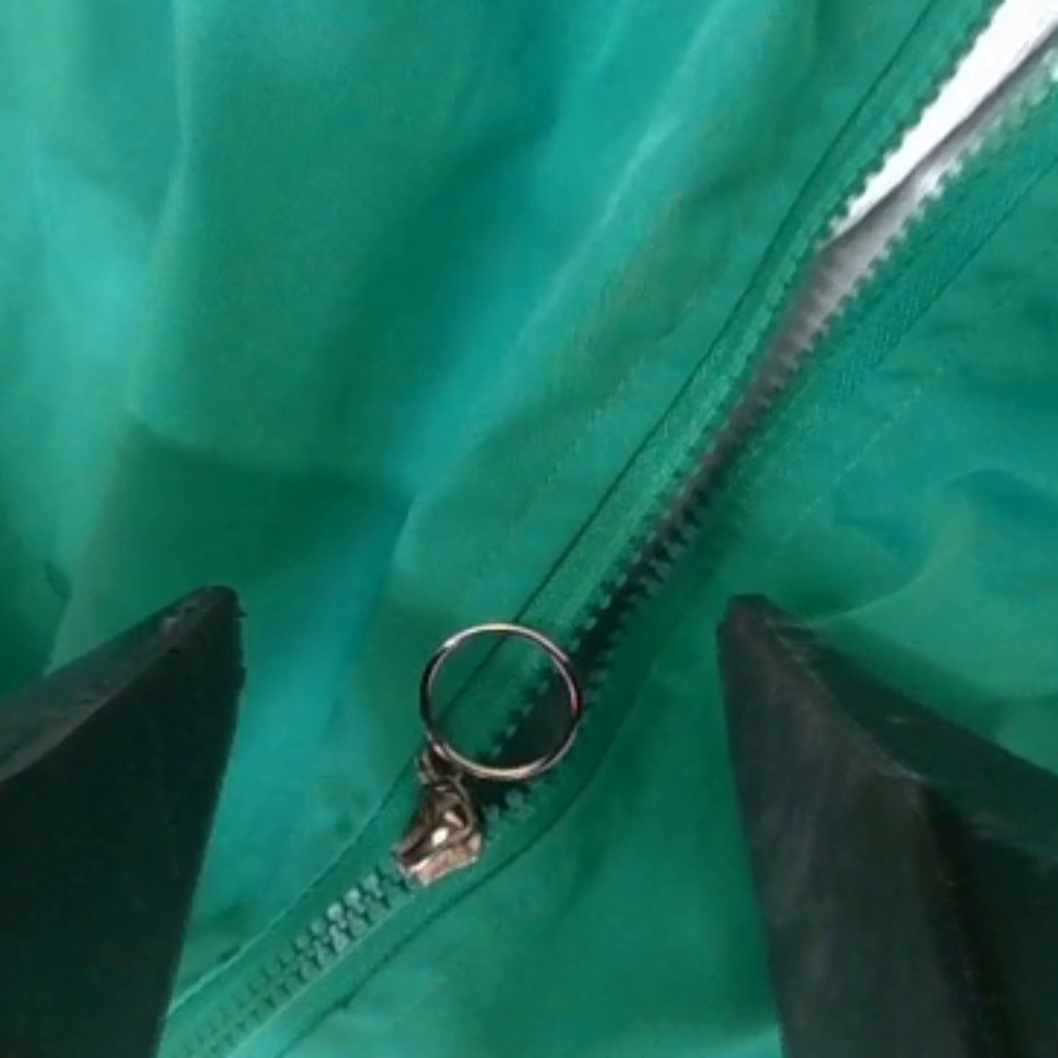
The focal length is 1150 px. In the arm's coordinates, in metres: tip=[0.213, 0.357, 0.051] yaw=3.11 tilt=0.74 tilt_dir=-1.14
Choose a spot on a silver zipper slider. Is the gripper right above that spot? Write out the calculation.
Silver zipper slider: pixel (447, 820)
Where the gripper would land: (476, 616)
Gap right in the picture ≈ -0.001 m
Gap up in the picture ≈ -0.026 m
Picture right, in the arm's axes = (cos(yaw), sin(yaw)) = (cos(3.11), sin(3.11)) = (-1.000, 0.032)
Picture up, in the arm's axes = (-sin(yaw), cos(yaw)) = (-0.032, -1.000)
Move = gap right × picture right + gap up × picture up = -0.001 × (-1.000, 0.032) + (-0.026) × (-0.032, -1.000) = (0.002, 0.026) m
Target = tip + move = (0.213, 0.357) + (0.002, 0.026) = (0.215, 0.383) m
Length of the move = √(0.002² + 0.026²) = 0.026 m
Lined up (within 0.02 m)? 0.026 ≥ 0.02, so no
